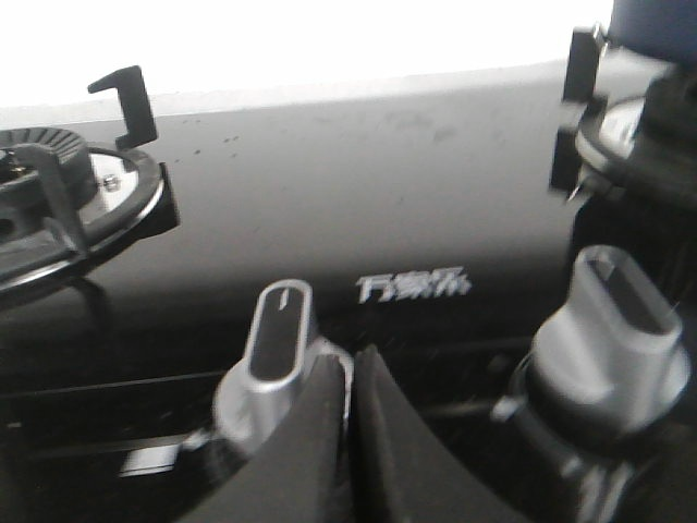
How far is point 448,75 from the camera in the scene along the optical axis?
51.6 centimetres

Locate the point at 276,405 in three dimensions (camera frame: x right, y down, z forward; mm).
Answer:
(-18, 42, 135)

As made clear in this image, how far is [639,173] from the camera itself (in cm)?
29.9

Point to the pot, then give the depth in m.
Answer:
[653, 20], 0.274 m

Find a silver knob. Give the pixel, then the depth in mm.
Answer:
(278,339), 147 mm

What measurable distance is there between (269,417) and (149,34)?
1.630 ft

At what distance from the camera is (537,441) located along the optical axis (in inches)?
6.43

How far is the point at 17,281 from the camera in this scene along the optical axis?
0.25m

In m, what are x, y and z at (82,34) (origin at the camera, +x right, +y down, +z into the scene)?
(-0.260, -0.200, 0.528)

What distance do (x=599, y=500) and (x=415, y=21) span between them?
19.22 inches

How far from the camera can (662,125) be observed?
0.31 metres

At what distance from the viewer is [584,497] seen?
0.486 feet

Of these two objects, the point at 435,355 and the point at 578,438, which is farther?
the point at 435,355

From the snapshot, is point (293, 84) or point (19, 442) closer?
point (19, 442)

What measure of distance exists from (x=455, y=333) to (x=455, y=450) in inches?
2.03

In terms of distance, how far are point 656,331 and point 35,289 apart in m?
0.25

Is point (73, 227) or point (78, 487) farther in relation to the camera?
point (73, 227)

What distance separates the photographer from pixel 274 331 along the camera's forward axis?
14.9 cm

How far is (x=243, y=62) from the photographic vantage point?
0.55m
